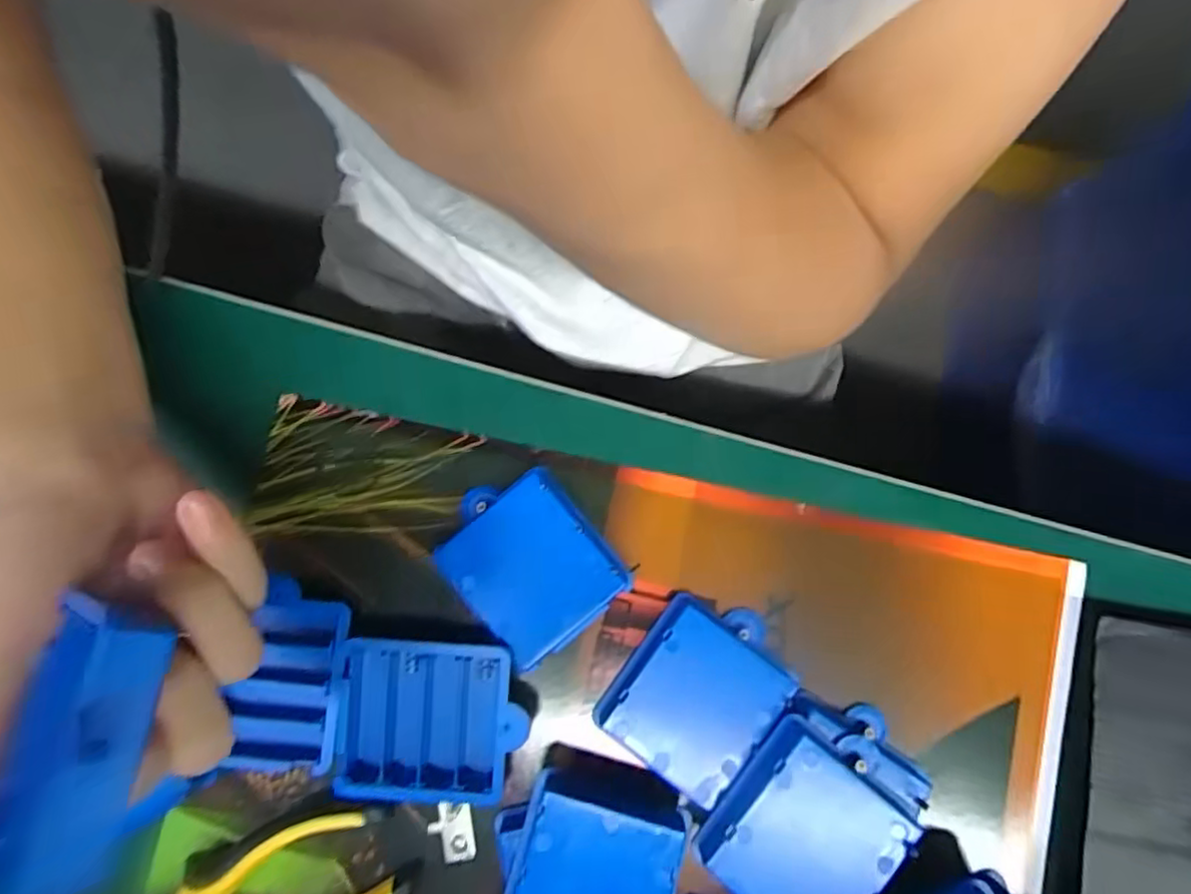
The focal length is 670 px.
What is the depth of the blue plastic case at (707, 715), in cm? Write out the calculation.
Edges: (740, 637), (645, 765)
True size ≈ 6.8 cm
Size in pixels = √((740 - 645)² + (765 - 637)²) = 159 px
Depth = focal length × true size / size in pixels = 670 × 6.8 / 159 = 28.7 cm
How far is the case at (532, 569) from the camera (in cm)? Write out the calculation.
Edges: (483, 509), (583, 631)
True size ≈ 7.0 cm
Size in pixels = √((583 - 483)² + (631 - 509)²) = 158 px
Depth = focal length × true size / size in pixels = 670 × 7.0 / 158 = 29.7 cm
